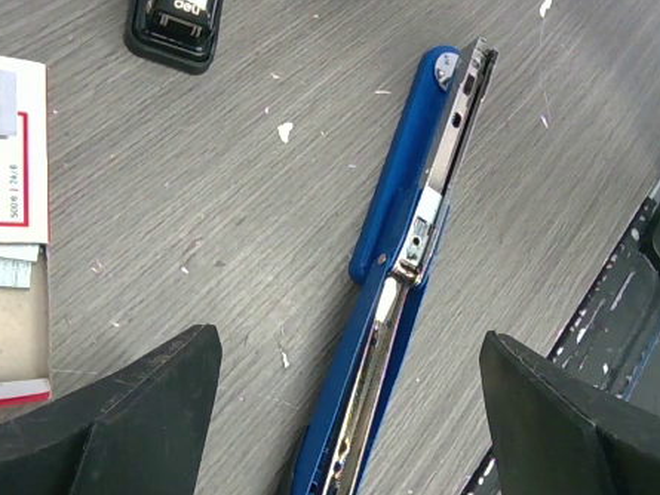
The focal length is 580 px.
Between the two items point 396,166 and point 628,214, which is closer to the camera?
point 396,166

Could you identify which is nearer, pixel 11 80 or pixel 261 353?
pixel 11 80

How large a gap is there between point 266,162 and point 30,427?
0.652 ft

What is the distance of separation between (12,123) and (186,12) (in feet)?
0.248

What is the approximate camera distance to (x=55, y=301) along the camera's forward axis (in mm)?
217

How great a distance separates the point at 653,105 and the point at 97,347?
425 millimetres

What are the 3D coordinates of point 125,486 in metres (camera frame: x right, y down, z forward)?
(-0.031, 0.037, 0.088)

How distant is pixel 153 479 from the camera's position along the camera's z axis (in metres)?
0.101

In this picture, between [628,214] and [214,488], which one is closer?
[214,488]

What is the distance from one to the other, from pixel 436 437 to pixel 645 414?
20.6 cm

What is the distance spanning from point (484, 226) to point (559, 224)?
0.210 feet

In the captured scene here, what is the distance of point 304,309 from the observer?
0.867 ft

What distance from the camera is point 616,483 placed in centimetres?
7.0

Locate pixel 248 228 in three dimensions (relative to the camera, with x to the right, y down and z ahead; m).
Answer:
(-0.036, -0.008, 0.259)

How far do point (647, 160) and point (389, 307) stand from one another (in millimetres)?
277

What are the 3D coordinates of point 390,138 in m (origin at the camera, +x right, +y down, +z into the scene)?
(0.032, -0.057, 0.308)

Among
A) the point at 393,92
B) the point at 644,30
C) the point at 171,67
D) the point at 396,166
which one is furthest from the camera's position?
the point at 644,30

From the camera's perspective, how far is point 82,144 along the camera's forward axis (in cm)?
23.4

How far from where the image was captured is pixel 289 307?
0.856 ft

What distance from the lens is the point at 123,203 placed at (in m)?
0.236

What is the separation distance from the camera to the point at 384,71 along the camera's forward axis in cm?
31.4

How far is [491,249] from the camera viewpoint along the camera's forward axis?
12.82 inches

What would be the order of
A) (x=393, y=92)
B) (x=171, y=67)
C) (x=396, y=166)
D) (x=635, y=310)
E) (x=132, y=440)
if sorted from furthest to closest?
(x=635, y=310) > (x=393, y=92) > (x=396, y=166) > (x=171, y=67) > (x=132, y=440)
